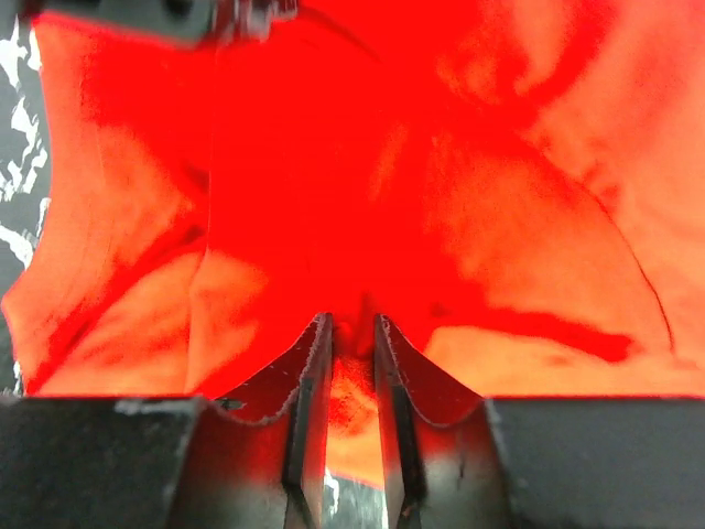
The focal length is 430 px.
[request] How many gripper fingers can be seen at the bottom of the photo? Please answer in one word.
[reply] Two
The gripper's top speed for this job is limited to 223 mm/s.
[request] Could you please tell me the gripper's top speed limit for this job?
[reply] The top speed limit is 223 mm/s.
[request] Tell me the distance between the point at [568, 171] and the red t-shirt located at [441, 198]. A rough figure will do. Tell me briefly.
[reply] Approximately 4 centimetres.
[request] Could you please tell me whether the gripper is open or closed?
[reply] Slightly open
[request] Please report the distance between the lens and the red t-shirt located at [441, 198]. A rough figure will do. Tell me briefly.
[reply] 15 centimetres or so.
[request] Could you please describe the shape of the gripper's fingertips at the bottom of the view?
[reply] Tapered, narrowing towards the tips
